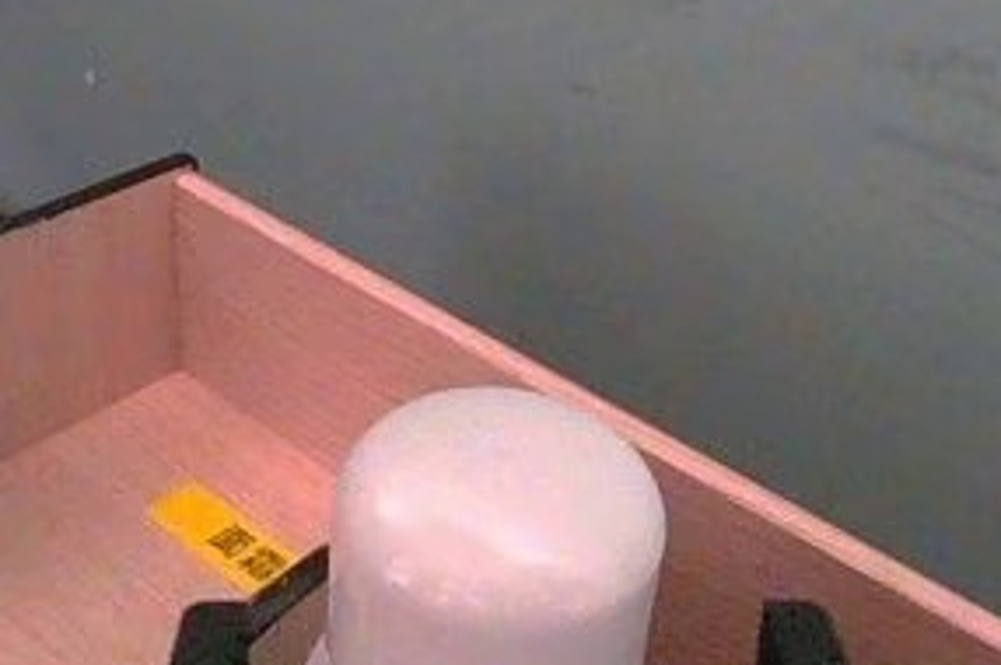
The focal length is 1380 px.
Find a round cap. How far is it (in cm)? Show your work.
Location: (498, 526)
Opposite edges: (330, 579), (652, 579)
Apparent size = 652 - 330 = 322 px
Actual size: about 3.4 cm
Distance from the camera = focal length * actual size / apparent size = 1380 * 3.4 / 322 = 14.6 cm
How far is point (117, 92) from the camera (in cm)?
48.0
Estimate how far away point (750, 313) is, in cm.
33.4
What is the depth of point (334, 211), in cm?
42.4
